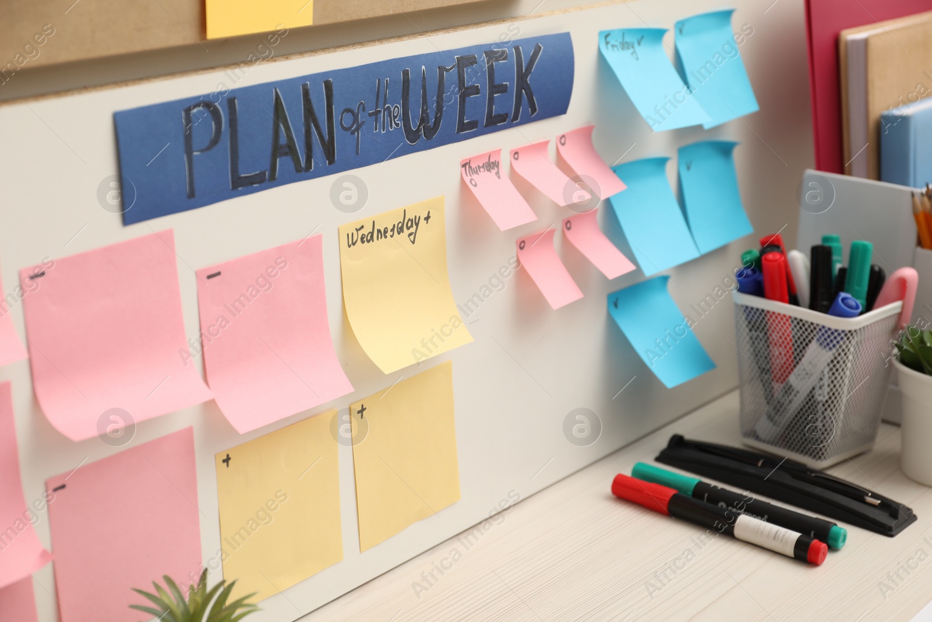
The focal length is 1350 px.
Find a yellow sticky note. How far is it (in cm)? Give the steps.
Pixel: (405, 454)
Edge pixels: (374, 545), (428, 370)
Apparent size = √((428 − 374)² + (545 − 370)²) = 183 px
True size ≈ 9.2 cm
Distance from the camera = focal length × true size ÷ apparent size = 1350 × 9.2 ÷ 183 = 67.9 cm
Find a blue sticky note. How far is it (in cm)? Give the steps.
Pixel: (652, 216)
Edge pixels: (634, 160), (669, 267)
Apparent size = √((669 − 634)² + (267 − 160)²) = 113 px
True size ≈ 6.4 cm
Distance from the camera = focal length × true size ÷ apparent size = 1350 × 6.4 ÷ 113 = 76.5 cm
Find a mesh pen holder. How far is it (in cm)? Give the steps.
Pixel: (811, 378)
Edge pixels: (736, 292), (861, 450)
Apparent size = √((861 − 736)² + (450 − 292)²) = 201 px
True size ≈ 11.4 cm
Distance from the camera = focal length × true size ÷ apparent size = 1350 × 11.4 ÷ 201 = 76.6 cm
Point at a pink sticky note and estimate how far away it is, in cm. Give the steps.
Pixel: (111, 337)
Edge pixels: (100, 433), (120, 242)
Apparent size = √((120 − 100)² + (433 − 242)²) = 192 px
True size ≈ 8.0 cm
Distance from the camera = focal length × true size ÷ apparent size = 1350 × 8.0 ÷ 192 = 56.2 cm
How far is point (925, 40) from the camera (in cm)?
85.0
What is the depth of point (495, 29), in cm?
66.3
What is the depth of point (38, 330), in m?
0.544
